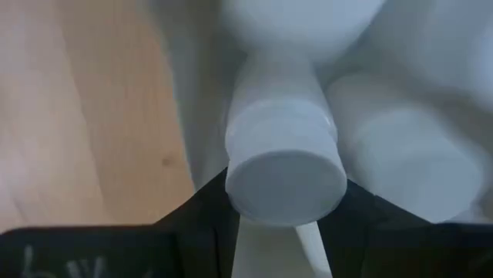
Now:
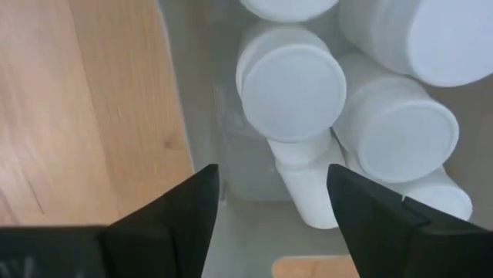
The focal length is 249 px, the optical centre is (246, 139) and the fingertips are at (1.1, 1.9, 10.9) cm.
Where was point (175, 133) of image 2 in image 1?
[174, 155]
